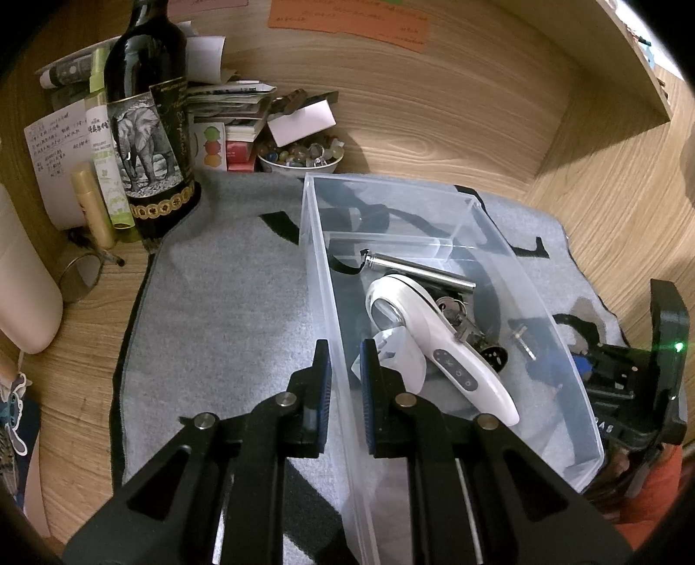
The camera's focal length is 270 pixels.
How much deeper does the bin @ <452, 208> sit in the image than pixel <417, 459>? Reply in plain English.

The distance from the camera to the bin @ <452, 208> exceeds that to pixel <417, 459> by 178 millimeters.

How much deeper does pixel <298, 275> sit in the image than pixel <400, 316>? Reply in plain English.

The distance from the camera to pixel <298, 275> exceeds that to pixel <400, 316> by 49 millimeters.

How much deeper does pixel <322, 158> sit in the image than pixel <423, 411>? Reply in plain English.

The distance from the camera to pixel <322, 158> exceeds that to pixel <423, 411> by 212 millimeters.

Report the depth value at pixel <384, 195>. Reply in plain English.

Relative to the camera, pixel <384, 195> sits at a depth of 214 millimeters.

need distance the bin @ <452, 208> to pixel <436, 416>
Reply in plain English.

Between the bin @ <452, 208> and pixel <436, 416>, the distance is 210 millimeters.

